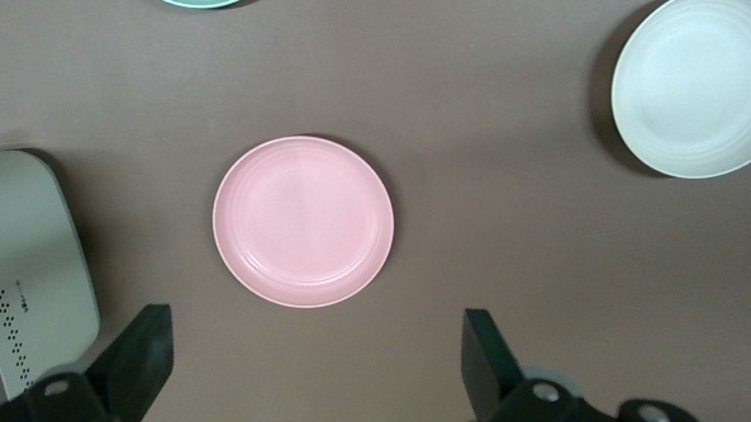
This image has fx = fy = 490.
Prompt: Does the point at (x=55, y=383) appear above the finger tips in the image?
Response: no

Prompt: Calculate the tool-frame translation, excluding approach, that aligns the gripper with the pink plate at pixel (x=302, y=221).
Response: left by 1.7 inches, then down by 2.1 inches

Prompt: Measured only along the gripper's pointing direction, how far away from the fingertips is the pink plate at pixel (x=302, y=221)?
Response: 15.2 inches

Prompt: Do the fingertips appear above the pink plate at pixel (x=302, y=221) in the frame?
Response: no

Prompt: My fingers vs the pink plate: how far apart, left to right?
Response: left by 1.7 inches

